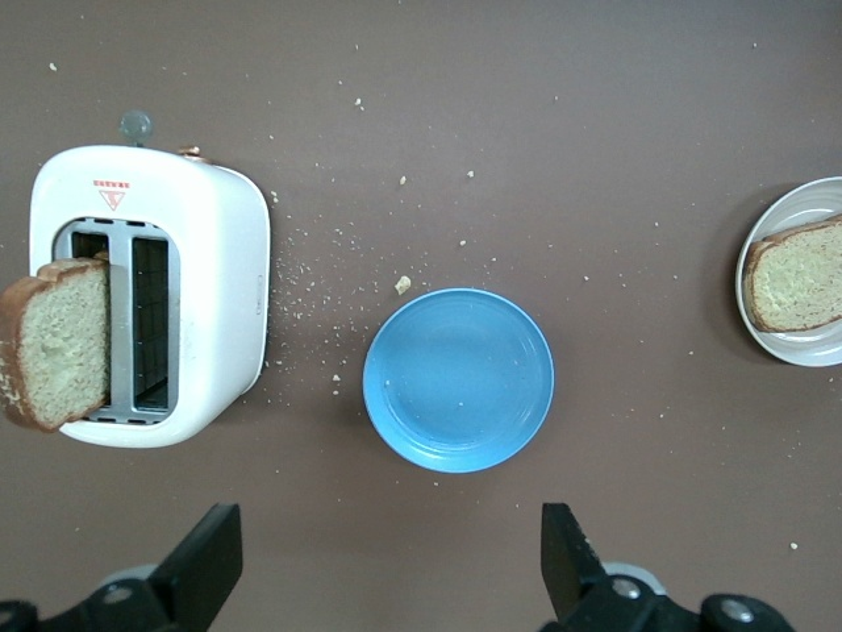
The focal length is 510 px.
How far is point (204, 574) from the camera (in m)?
0.125
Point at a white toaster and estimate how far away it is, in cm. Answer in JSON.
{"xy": [198, 263], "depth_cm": 36.1}
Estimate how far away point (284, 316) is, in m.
0.530
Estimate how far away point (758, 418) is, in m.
0.575
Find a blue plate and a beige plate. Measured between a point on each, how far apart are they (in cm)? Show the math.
Blue plate: at (458, 379), depth ~ 54.6 cm
Beige plate: at (803, 352), depth ~ 55.1 cm
Offset across the image ~ 37.8 cm
Depth offset = 55.1 - 54.6 = 0.5 cm
Straight-line distance = sqrt(offset across the image**2 + depth offset**2) = sqrt(37.8**2 + 0.5**2) = 37.8 cm
